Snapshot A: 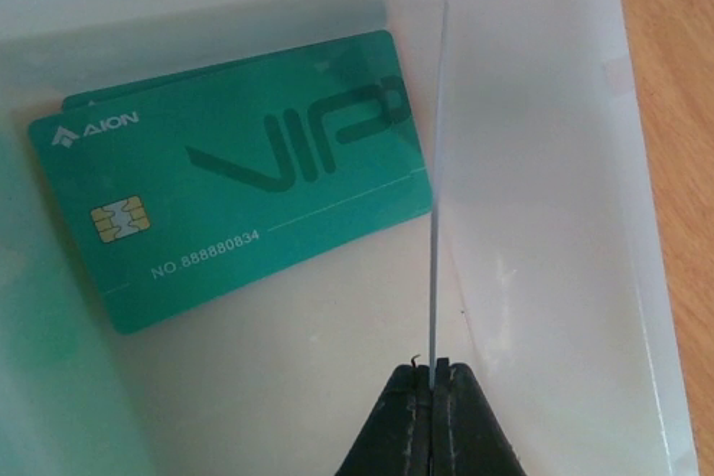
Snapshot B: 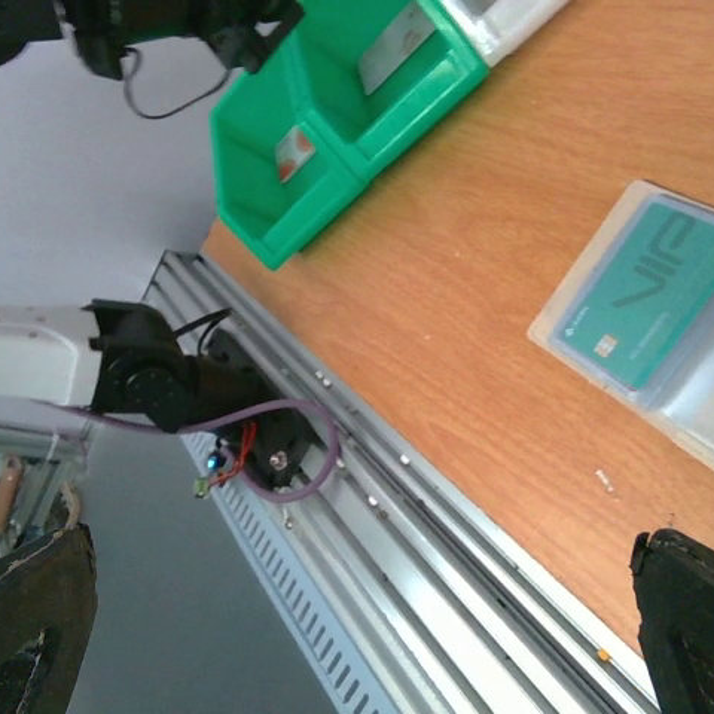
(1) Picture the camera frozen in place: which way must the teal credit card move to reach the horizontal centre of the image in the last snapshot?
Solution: left
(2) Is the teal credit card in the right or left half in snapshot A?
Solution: left
